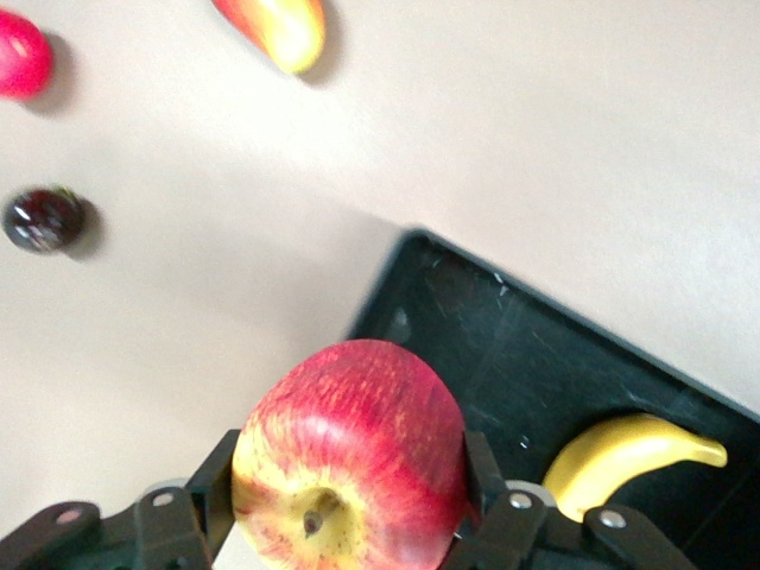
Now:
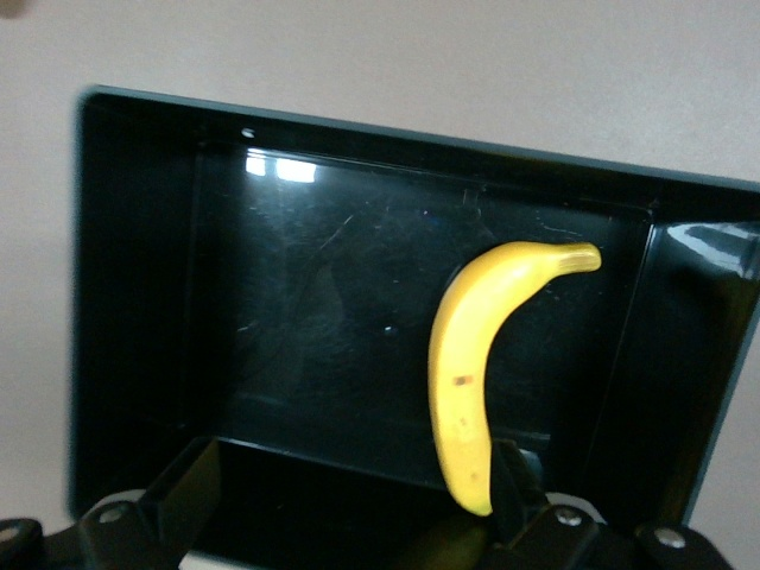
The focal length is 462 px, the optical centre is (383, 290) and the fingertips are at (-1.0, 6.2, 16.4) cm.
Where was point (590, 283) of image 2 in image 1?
[705, 470]
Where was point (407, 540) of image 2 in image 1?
out of view
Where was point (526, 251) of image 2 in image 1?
[669, 432]
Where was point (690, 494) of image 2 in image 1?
out of view
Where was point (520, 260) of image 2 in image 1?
[663, 439]
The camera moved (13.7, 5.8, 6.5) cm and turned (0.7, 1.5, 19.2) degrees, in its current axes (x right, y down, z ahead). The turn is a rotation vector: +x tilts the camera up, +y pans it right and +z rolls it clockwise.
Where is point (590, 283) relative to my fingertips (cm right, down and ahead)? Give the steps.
Same point in image 1: (705, 470)
Lens distortion: small
Without the rotation = (705, 470) rotated by (-0.7, -1.5, -19.2) degrees = (730, 361)
Shift in x = 730 - 590 = 140 px
Pixels from centre = 730 - 383 = 347 px
Depth = (focal length * move right - pixels from centre * move ahead) / shift = (462 * 13.7 - 347 * 6.5) / 140 = (6329.4 - 2255.5) / 140 = 4073.9 / 140 = 29.1 cm
Right of the camera = (x - centre x) * depth / focal length = (590 - 383) * 29.1 / 462 = 13.0 cm
Down from the camera = (y - centre y) * depth / focal length = (283 - 290) * 29.1 / 462 = -0.4 cm
Offset = (right, down, depth) - fingertips = (13.0, -0.4, 29.1) - (-1.0, 6.2, 16.4) = (14.0, -6.6, 12.7) cm
Between the fingers? no
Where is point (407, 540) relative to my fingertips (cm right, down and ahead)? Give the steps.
Same point in image 1: out of view, so can't triangulate
Depth by eye ≈ 28.4 cm
Right of the camera ≈ 1.5 cm
Down from the camera ≈ 15.6 cm
Offset = (right, down, depth) - fingertips = (1.5, 15.6, 28.4) - (-1.0, 6.2, 16.4) = (2.5, 9.4, 12.0) cm
Between the fingers? no
